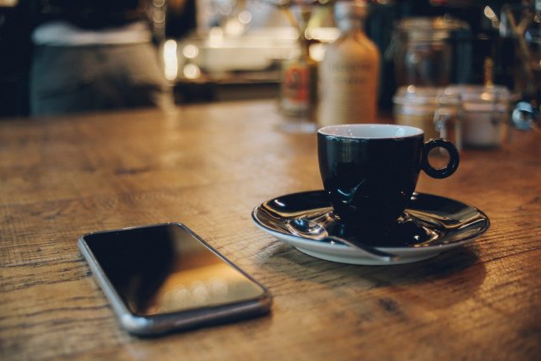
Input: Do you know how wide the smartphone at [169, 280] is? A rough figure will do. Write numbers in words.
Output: Six centimetres.
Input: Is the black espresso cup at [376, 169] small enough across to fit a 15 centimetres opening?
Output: Yes.
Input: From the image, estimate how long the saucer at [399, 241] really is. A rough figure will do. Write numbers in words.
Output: Fourteen centimetres.
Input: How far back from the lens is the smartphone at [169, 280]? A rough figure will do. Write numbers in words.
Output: Fifty centimetres.
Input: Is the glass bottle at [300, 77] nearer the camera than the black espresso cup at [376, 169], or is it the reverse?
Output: The black espresso cup.
